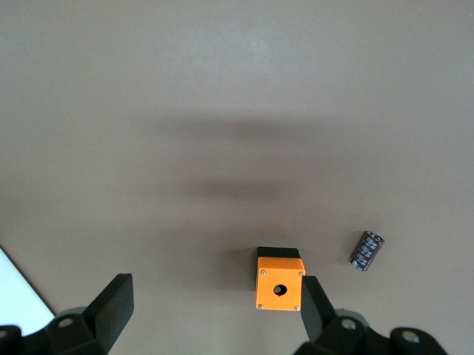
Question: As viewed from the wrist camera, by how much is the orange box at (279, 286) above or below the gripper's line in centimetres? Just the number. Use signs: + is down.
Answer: 14.7

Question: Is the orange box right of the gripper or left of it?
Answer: right

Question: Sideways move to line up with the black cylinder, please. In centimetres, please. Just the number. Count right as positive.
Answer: 22.2

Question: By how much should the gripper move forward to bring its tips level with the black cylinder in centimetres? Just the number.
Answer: 29.2

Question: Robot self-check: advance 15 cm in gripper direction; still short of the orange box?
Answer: yep

